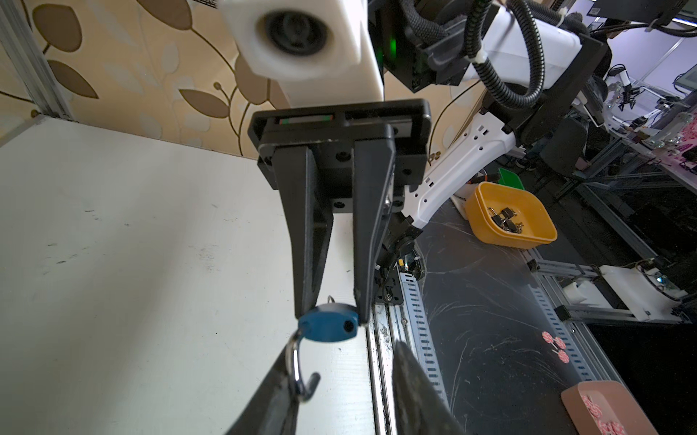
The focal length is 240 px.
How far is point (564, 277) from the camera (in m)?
0.690
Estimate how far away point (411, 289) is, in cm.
51.9
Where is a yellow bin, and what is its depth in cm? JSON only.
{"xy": [492, 195], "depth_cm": 73.8}
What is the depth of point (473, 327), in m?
0.503
